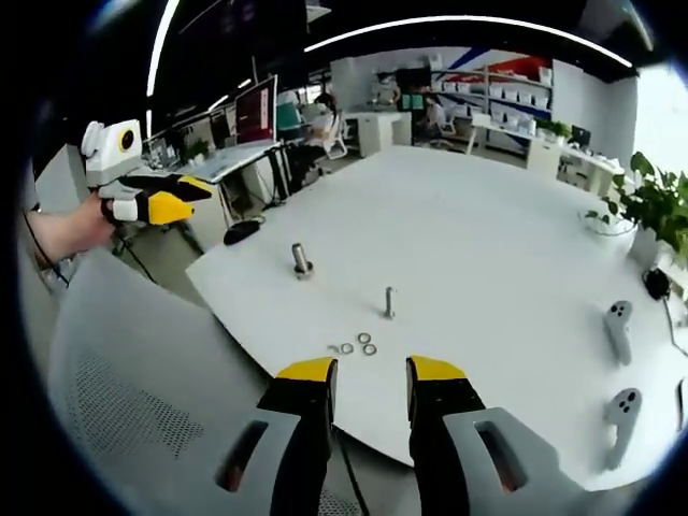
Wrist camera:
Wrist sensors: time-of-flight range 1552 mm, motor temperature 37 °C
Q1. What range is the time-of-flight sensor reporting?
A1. 1552 mm

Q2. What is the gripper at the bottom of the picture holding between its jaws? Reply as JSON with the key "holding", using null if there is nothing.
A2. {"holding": null}

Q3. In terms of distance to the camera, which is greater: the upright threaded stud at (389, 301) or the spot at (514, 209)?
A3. the spot at (514, 209)

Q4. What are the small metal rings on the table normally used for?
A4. Spreading the load under a bolt or nut

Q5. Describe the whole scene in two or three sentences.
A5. A wide-angle view shows a large white table in an office, with a few small metal parts, two handheld controllers and a leafy green plant on or beside it. A hand at the left holds a device with black and yellow tips, and the yellow-tipped jaws of a gripper show at the bottom. In the background there are desks, people, a monitor and shelves.

